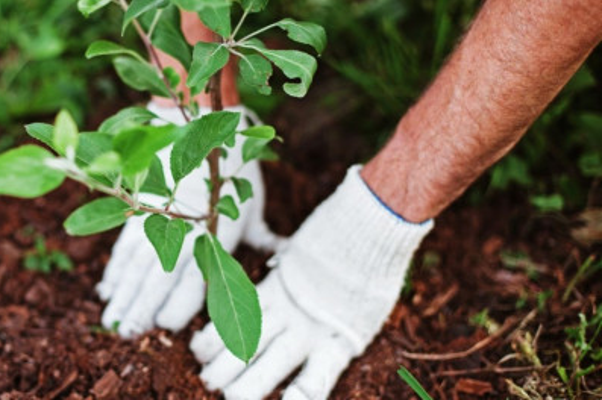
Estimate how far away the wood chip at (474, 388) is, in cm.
101.9
